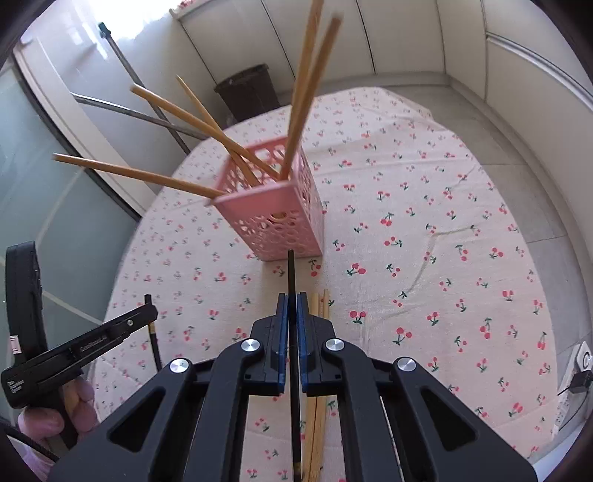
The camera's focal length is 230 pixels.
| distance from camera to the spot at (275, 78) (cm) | 92.3 |
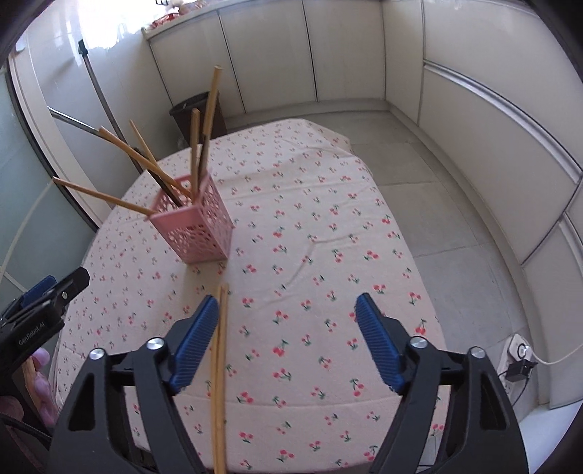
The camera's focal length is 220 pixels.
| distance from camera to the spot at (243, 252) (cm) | 29.6 |
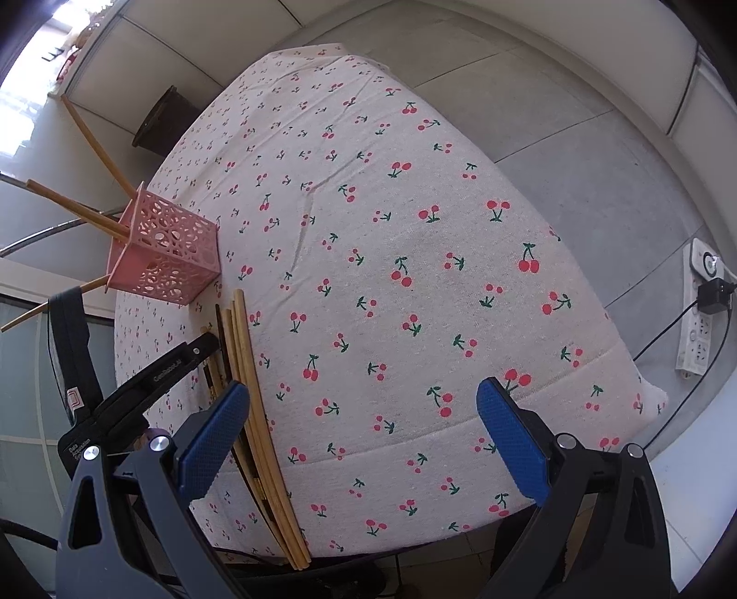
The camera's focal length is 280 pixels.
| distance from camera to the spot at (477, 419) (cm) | 13.5 |
